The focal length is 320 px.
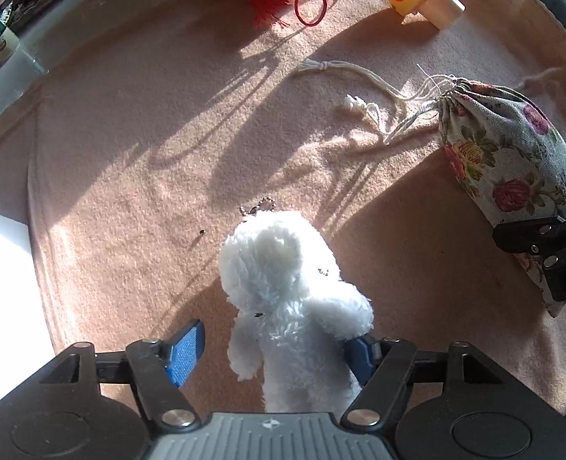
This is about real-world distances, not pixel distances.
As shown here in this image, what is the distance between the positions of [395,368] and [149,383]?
0.222 ft

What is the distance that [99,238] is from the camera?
186 millimetres

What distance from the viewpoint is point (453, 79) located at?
190mm

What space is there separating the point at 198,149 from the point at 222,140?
17mm

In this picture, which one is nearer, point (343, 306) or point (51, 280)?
point (343, 306)

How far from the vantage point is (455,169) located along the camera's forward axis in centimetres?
16.5

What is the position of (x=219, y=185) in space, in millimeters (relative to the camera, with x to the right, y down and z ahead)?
(-38, -27, 187)

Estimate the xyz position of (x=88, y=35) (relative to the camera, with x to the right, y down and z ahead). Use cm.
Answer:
(-21.8, -22.9, 25.9)

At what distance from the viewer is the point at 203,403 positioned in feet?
0.507

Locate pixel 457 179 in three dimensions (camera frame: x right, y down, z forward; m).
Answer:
(0.107, -0.033, 0.171)

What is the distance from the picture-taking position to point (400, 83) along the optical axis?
19.5cm

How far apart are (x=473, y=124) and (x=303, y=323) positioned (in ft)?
0.413

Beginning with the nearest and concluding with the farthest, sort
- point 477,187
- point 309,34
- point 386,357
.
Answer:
point 386,357 → point 477,187 → point 309,34

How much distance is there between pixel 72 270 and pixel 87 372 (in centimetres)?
14.6

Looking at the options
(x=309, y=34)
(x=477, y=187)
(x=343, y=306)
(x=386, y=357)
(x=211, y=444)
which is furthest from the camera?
(x=309, y=34)

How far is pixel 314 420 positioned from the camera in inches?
2.29

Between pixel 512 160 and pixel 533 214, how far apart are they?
1.23 inches

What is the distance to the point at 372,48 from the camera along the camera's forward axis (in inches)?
8.10

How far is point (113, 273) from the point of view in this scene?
0.178 meters

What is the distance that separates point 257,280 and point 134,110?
0.177m

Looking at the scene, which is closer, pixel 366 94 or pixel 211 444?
pixel 211 444

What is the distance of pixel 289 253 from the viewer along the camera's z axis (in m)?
0.122
